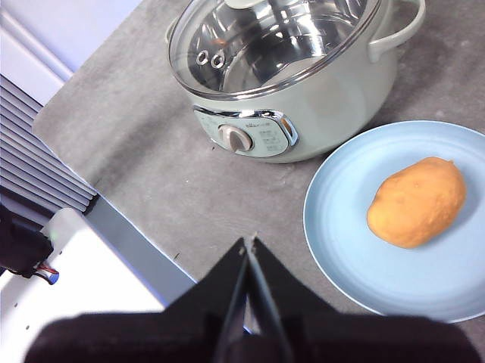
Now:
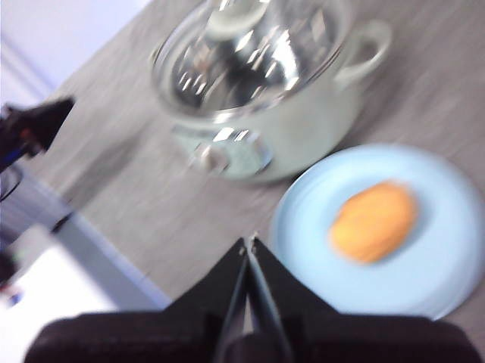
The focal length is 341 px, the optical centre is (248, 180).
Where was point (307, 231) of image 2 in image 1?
[338, 213]
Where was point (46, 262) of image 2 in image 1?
[77, 244]
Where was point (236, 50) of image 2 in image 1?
[258, 18]
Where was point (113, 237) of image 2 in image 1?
[140, 219]
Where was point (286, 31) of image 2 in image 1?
out of view
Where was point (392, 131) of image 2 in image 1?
[431, 101]
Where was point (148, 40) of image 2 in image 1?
[166, 14]
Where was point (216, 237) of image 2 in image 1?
[243, 219]
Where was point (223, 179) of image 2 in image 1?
[248, 159]
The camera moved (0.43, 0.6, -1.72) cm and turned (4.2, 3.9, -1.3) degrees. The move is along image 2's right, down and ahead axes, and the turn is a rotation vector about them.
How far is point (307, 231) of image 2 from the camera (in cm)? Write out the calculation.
In image 1: (338, 213)
Lens distortion: small
With the camera's turn undone = (338, 213) rotated by (-4.2, -3.9, 1.3) degrees = (313, 240)
Parallax in y = 240 − 231 = 9 px, too small to triangulate
Depth ≈ 38.7 cm
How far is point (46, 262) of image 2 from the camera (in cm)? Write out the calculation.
In image 1: (77, 244)
Lens distortion: small
With the camera's turn undone = (77, 244) rotated by (-4.2, -3.9, 1.3) degrees = (42, 269)
Parallax in y = 269 − 262 = 7 px, too small to triangulate
Depth ≈ 49.8 cm
